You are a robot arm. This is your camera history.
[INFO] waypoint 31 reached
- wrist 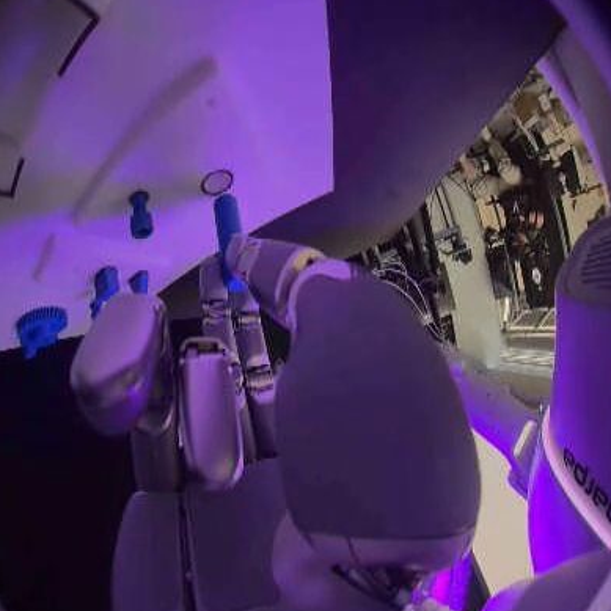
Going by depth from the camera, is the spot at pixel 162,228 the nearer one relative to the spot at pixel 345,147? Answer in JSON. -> {"value": true}
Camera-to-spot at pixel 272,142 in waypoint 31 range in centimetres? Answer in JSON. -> {"value_cm": 12.2}
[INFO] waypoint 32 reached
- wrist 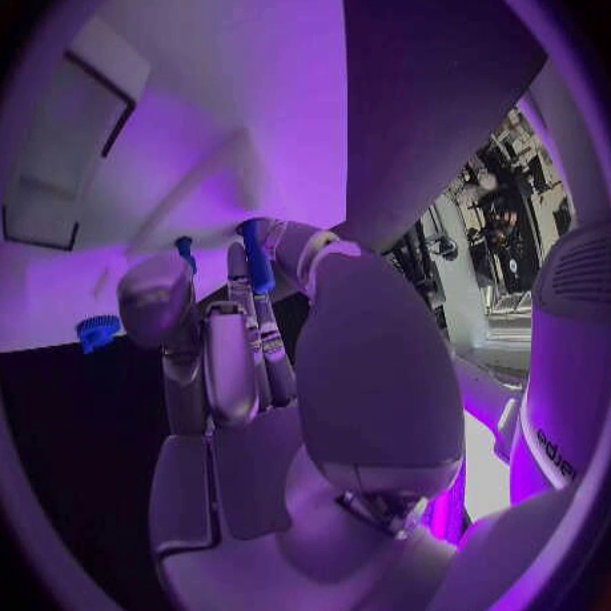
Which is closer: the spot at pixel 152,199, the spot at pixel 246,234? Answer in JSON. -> {"value": "spot at pixel 152,199"}
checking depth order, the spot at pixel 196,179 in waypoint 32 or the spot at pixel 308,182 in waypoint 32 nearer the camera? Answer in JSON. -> {"value": "spot at pixel 196,179 in waypoint 32"}
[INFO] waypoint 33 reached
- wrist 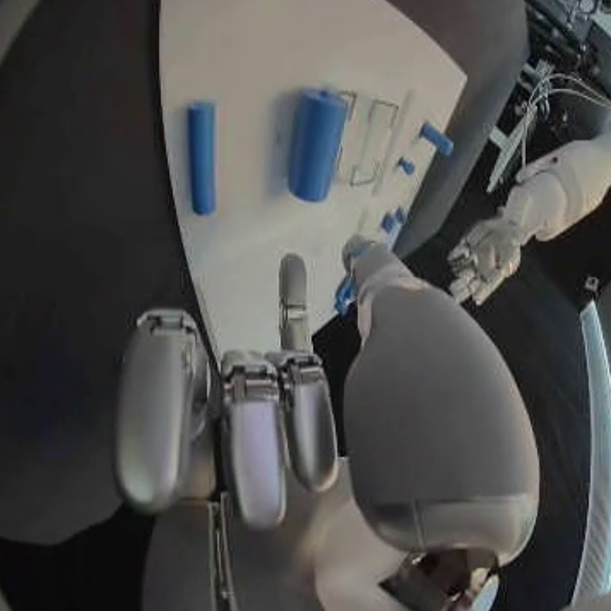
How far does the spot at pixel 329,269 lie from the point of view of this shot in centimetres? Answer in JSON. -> {"value_cm": 31.8}
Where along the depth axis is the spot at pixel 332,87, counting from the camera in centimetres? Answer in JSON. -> {"value_cm": 14.3}
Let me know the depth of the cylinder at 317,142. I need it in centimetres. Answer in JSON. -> {"value_cm": 13.6}
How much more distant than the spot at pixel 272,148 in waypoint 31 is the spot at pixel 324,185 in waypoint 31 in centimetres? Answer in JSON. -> {"value_cm": 7.9}
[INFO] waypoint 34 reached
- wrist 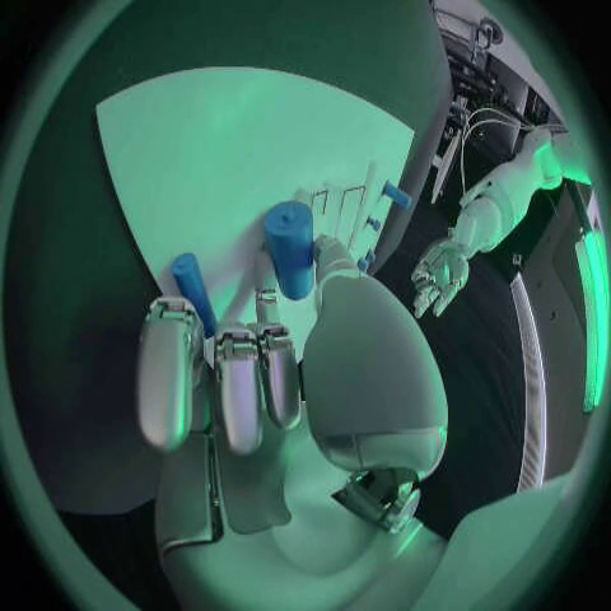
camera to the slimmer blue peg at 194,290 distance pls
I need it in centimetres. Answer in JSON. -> {"value_cm": 8.5}
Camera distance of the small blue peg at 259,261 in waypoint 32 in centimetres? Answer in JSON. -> {"value_cm": 11.8}
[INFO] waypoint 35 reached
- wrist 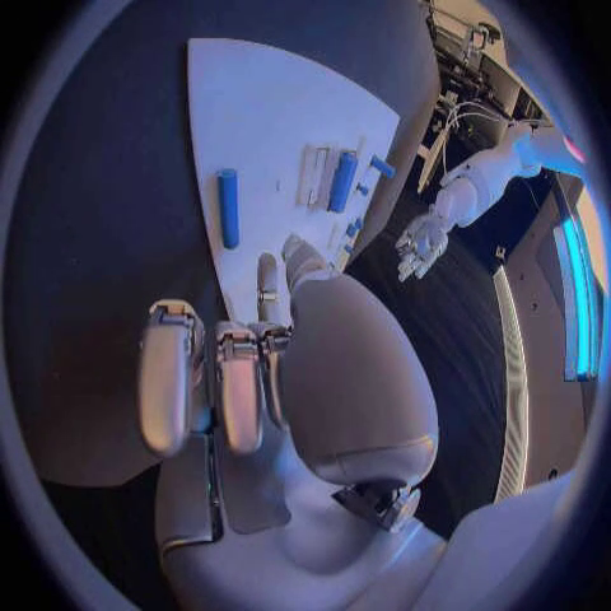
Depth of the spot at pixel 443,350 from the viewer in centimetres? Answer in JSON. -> {"value_cm": 86.3}
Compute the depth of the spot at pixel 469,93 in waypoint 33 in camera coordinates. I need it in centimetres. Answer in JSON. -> {"value_cm": 26.8}
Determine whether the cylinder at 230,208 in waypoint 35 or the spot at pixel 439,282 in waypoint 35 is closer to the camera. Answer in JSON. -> {"value": "cylinder at 230,208 in waypoint 35"}
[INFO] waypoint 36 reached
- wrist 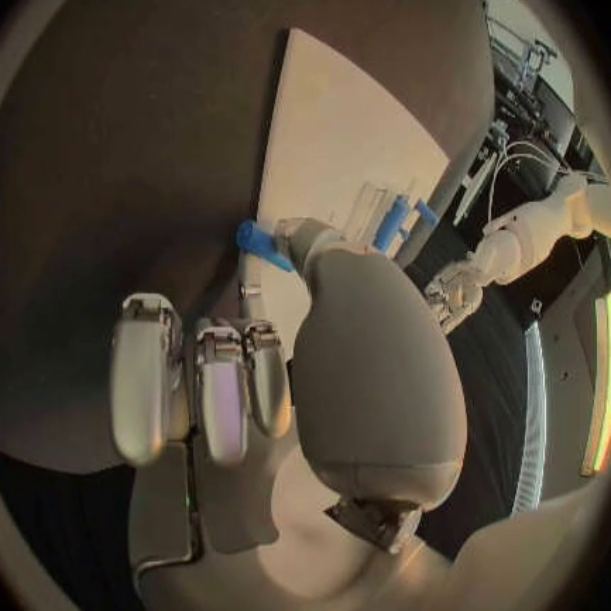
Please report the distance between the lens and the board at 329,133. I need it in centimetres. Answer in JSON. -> {"value_cm": 10.6}
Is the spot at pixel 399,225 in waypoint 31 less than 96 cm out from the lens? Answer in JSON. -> {"value": true}
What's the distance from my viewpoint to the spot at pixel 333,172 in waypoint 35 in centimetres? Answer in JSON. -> {"value_cm": 19.7}
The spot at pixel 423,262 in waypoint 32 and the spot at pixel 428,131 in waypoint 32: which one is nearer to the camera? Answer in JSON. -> {"value": "spot at pixel 428,131 in waypoint 32"}
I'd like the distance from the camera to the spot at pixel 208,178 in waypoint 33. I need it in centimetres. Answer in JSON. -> {"value_cm": 11.9}
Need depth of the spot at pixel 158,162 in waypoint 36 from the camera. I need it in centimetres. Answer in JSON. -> {"value_cm": 6.3}
